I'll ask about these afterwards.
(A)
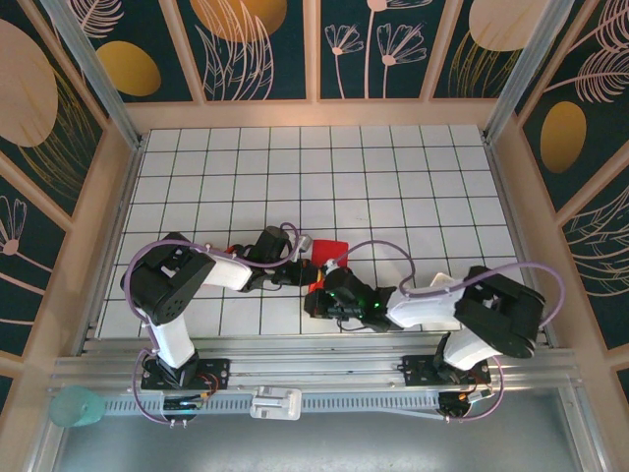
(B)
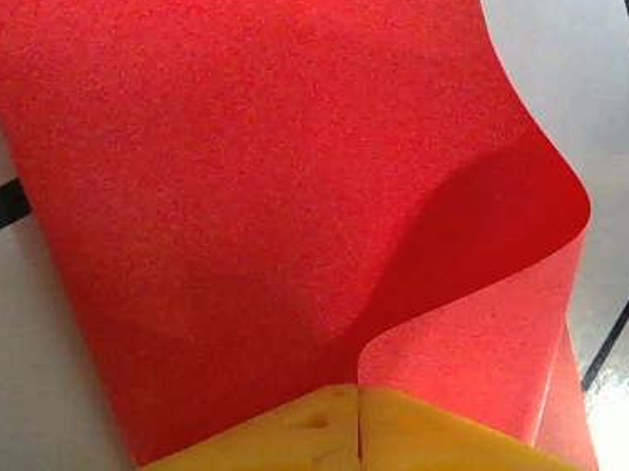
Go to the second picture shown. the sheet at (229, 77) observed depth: 8.7 cm.
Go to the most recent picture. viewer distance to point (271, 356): 9.2 cm.
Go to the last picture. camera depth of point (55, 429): 7.5 cm.
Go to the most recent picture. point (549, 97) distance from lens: 14.8 cm.
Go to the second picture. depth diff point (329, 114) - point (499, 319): -2.9 cm.
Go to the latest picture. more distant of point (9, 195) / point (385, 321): Point (385, 321).
